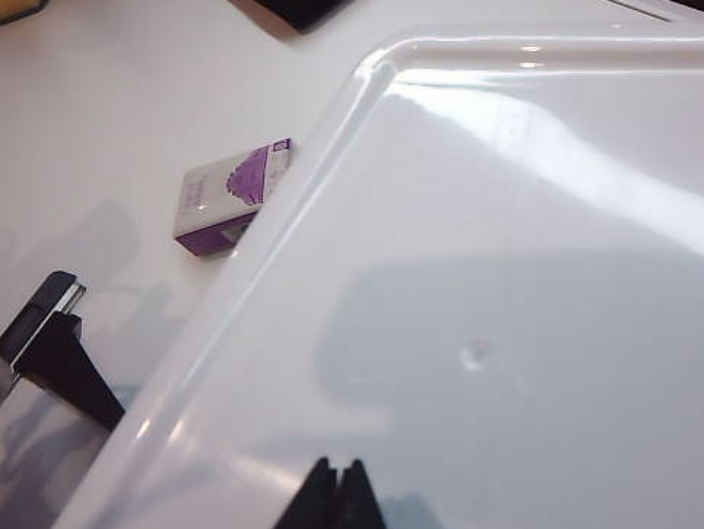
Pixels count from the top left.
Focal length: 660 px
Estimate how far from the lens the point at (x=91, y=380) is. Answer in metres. 0.312 m
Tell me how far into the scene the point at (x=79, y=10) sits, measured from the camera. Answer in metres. 0.725 m
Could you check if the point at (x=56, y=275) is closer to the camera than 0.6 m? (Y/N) Y
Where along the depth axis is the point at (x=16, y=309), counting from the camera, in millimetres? 463 mm
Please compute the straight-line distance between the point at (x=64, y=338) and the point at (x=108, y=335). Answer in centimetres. 11.0 cm
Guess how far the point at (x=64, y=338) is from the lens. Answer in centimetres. 30.3 cm
